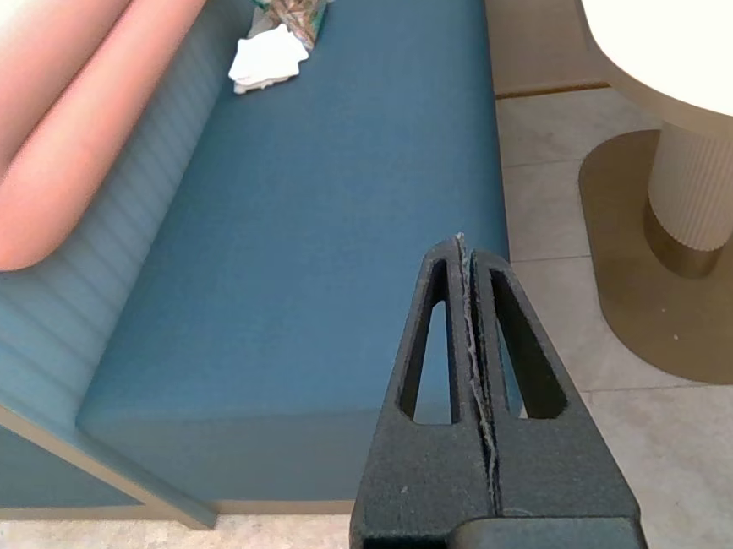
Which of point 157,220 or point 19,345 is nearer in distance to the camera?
point 19,345

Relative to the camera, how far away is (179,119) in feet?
3.025

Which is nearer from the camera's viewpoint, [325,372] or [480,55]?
[325,372]

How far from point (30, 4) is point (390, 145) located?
1.508ft

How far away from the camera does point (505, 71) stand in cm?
152.1

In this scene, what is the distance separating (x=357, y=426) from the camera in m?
0.594

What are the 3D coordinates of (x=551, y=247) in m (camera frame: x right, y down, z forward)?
(0.391, -0.056, 1.137)

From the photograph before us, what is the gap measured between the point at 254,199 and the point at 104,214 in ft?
0.639

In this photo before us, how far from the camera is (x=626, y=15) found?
0.401 meters

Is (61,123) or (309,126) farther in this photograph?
(309,126)

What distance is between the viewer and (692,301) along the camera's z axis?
0.978 metres

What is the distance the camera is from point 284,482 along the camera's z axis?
778 millimetres

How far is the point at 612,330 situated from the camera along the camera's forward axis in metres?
0.987

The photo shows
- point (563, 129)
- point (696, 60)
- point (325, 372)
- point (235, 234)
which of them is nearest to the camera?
point (696, 60)

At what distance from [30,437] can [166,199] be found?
1.240 feet

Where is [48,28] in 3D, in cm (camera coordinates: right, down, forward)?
(-36.0, -28.0, 65.2)

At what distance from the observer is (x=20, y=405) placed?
1.976 ft

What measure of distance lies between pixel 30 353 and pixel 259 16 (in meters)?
0.842

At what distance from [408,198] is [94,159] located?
1.261ft

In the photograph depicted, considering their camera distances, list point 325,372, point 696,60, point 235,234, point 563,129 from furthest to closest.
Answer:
1. point 563,129
2. point 235,234
3. point 325,372
4. point 696,60

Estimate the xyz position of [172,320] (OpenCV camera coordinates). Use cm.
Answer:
(-24.1, 5.8, 70.2)

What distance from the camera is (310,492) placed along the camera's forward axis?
80.5cm

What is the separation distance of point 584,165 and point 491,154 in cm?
57.2
